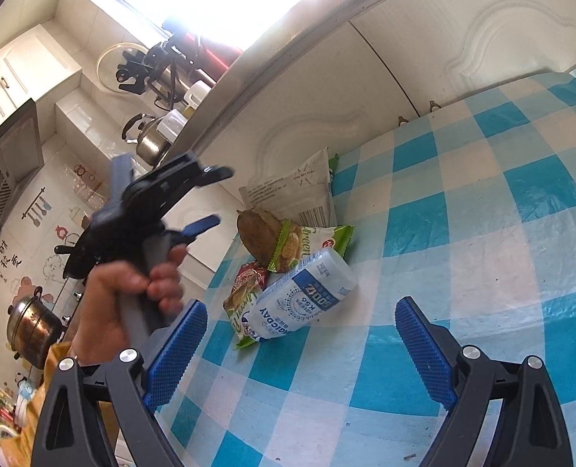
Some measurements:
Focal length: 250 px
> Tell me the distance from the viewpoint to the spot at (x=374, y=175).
It's about 27.5 centimetres away.
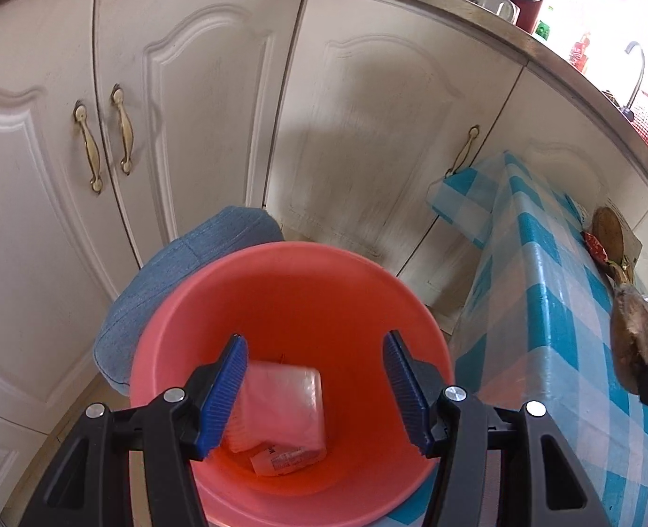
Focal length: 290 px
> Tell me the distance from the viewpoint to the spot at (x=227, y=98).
It's about 41.9 centimetres away.
